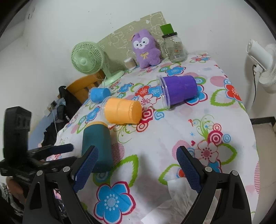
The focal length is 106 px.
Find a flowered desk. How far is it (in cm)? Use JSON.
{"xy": [224, 130], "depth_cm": 13.6}
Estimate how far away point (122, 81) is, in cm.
53.1
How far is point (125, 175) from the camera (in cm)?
16.9
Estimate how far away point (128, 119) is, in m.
0.23
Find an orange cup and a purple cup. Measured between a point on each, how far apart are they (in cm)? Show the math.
Orange cup: at (122, 112), depth: about 22.4 cm
Purple cup: at (177, 90), depth: about 19.3 cm
Gap in the image plane: about 11.8 cm
Depth gap = 22.4 - 19.3 = 3.1 cm
Total distance = sqrt(gap in the image plane^2 + depth gap^2) = sqrt(11.8^2 + 3.1^2) = 12.2 cm
